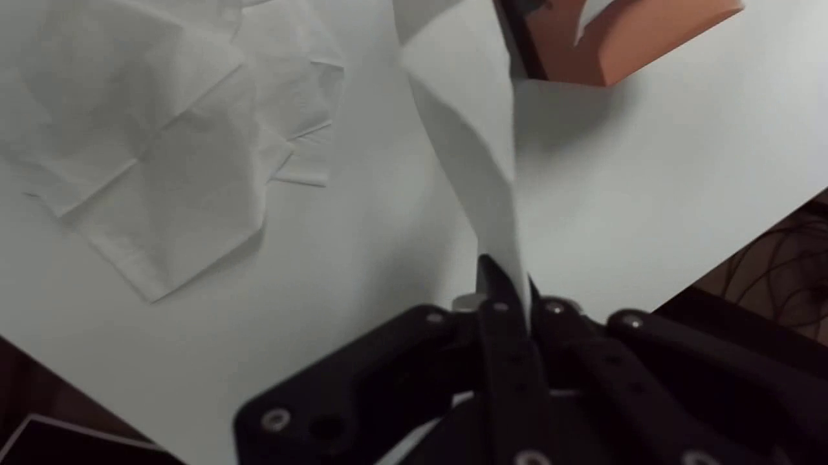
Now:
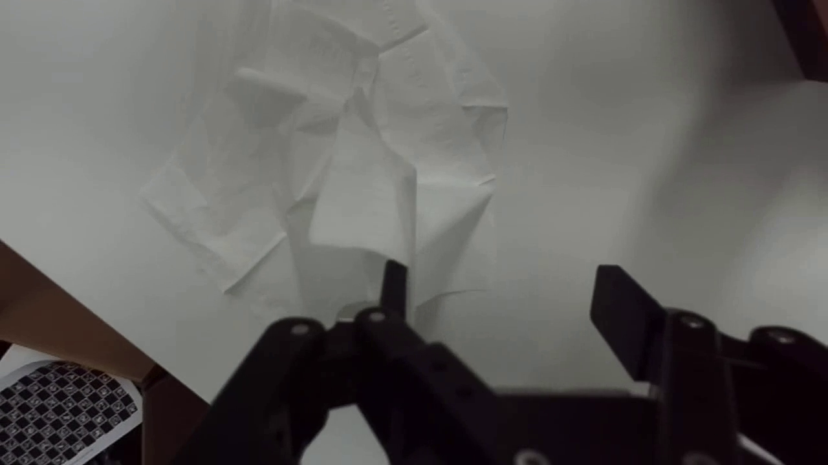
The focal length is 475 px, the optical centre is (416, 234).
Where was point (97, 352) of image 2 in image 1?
out of view
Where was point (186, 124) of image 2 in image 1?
[36, 40]
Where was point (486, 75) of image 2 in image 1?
[329, 40]
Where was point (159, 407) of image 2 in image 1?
out of view
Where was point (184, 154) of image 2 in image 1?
[29, 68]
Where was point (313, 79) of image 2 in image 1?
[180, 18]
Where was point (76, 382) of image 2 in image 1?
out of view
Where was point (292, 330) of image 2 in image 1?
on the gripper
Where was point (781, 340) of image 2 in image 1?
on the gripper
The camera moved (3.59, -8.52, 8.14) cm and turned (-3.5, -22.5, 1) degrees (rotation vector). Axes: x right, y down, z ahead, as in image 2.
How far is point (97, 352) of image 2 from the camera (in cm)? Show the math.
Same point in image 1: out of view, so can't triangulate
Depth ≈ 78.4 cm
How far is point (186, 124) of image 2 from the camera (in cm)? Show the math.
Same point in image 1: (36, 40)
Lens distortion: small
Without the rotation = (36, 40) rotated by (3.5, 22.5, -1) degrees = (271, 50)
Shift in x = 271 − 186 = 85 px
Pixels from centre = 271 − 416 = -145 px
Depth = (focal length × move right − pixels from centre × move ahead) ÷ shift = (475 × 3.59 − (-145) × 8.14) ÷ 85 = (1705.25 − (-1180.3)) ÷ 85 = 2885.55 ÷ 85 = 33.9 cm
